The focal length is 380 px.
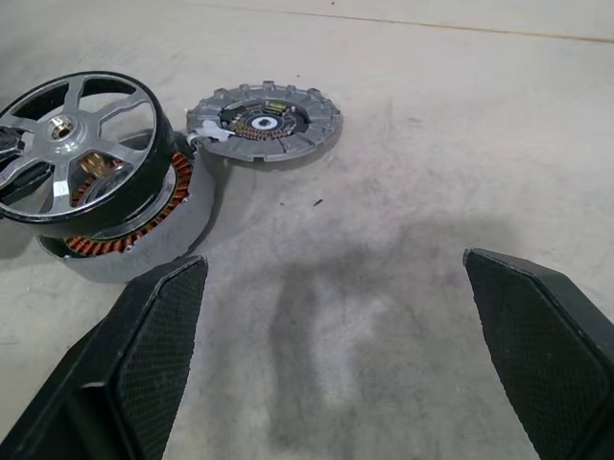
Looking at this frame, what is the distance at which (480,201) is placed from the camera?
0.168 metres

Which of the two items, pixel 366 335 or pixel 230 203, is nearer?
pixel 366 335

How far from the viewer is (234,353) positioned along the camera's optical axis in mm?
151

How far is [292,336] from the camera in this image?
0.493ft

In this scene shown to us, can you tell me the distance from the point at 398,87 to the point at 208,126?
113 mm

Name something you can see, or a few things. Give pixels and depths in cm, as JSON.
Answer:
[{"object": "motor housing", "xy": [126, 235], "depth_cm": 16.9}]

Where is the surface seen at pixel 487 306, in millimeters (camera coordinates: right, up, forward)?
(44, -18, 90)

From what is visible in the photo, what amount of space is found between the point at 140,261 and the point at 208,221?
3.7 cm

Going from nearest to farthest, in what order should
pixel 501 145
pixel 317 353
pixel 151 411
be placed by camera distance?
pixel 151 411, pixel 317 353, pixel 501 145

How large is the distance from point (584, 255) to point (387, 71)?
151 mm

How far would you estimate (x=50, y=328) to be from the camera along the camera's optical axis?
17.0cm

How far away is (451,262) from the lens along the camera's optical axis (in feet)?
0.508

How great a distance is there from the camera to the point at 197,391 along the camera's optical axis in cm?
14.6

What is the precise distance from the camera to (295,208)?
0.186 meters

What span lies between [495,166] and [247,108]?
0.463ft

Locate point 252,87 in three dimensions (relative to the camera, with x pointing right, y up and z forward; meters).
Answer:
(-0.032, 0.091, 0.243)

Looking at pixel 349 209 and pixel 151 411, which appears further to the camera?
pixel 349 209

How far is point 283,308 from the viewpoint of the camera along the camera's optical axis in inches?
6.19
